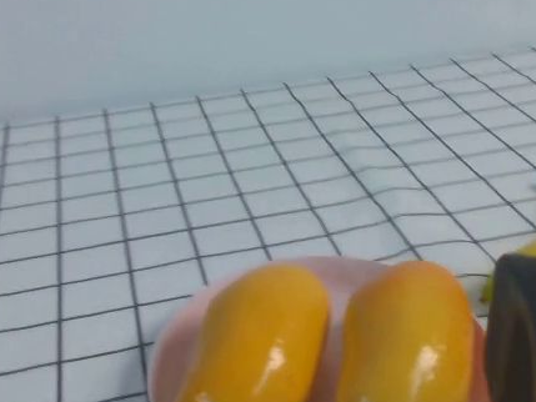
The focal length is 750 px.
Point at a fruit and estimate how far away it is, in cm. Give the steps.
Location: (246, 385)
Edges: (198, 337), (313, 376)
Apparent size = √((313 - 198)² + (376 - 337)²) = 121 px
Physical size ≈ 6.0 cm
Depth = focal length · physical size / apparent size = 750 · 6.0 / 121 = 37.2 cm
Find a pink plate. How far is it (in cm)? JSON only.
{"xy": [344, 275], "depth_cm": 47.0}
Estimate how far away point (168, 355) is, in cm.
41.0
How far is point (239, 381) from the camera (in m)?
0.350
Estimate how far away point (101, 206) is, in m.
0.590
